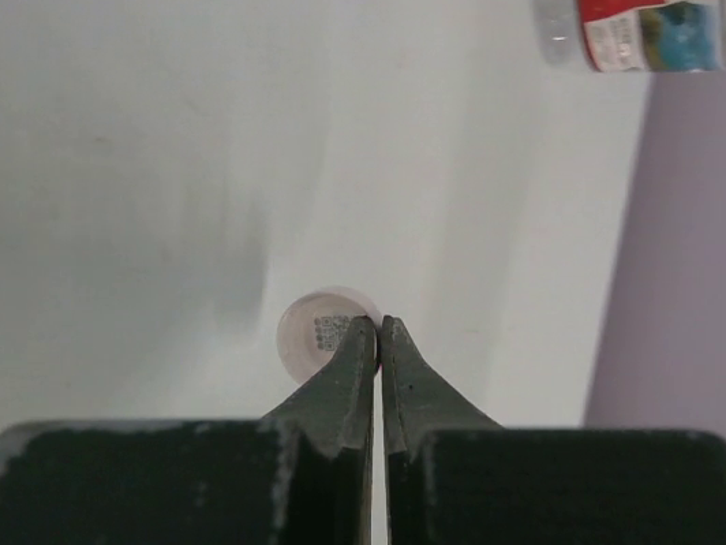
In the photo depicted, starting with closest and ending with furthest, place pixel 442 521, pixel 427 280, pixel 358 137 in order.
pixel 442 521 → pixel 358 137 → pixel 427 280

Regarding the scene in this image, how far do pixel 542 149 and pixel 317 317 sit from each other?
7.31 inches

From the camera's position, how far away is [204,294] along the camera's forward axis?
16.1 cm

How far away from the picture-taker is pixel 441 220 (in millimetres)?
241

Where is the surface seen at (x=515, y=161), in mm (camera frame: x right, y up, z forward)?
(81, 59, 279)

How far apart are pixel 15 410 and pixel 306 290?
0.091 m

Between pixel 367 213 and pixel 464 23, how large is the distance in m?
0.097

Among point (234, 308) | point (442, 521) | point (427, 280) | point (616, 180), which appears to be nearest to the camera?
point (442, 521)

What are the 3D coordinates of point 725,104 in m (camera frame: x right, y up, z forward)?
(0.309, 0.143, 0.437)

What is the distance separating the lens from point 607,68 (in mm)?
273

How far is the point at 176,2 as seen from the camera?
0.139 m

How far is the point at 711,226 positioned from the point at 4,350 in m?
0.500

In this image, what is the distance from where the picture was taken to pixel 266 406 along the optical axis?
18.7cm

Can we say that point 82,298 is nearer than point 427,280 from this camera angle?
Yes

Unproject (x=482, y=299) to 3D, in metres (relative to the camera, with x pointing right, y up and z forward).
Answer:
(0.064, -0.014, 0.282)

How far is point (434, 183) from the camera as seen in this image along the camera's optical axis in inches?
9.15

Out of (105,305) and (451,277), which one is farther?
(451,277)

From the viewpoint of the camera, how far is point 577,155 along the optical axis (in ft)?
1.109

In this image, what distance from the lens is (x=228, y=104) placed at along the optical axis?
155mm

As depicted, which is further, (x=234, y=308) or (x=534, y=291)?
(x=534, y=291)

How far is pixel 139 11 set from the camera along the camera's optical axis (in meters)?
0.133

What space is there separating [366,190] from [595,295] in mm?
281

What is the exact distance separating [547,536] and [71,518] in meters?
0.028
